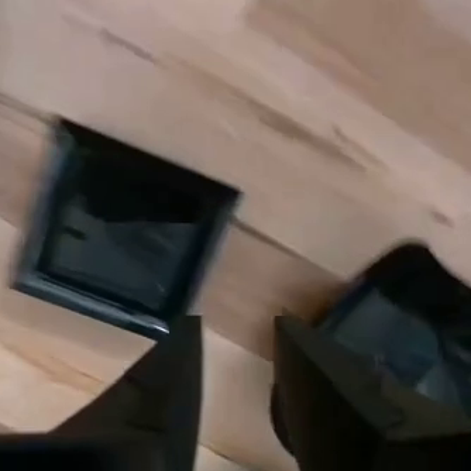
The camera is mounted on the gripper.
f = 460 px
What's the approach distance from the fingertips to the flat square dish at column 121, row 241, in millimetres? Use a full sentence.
Projected onto the approach axis, the distance from the fingertips to the flat square dish at column 121, row 241 comes to 57 mm.
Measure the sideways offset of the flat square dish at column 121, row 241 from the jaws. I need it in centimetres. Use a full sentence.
The horizontal offset in the image from the tool tip to the flat square dish at column 121, row 241 is 3.9 cm to the left.
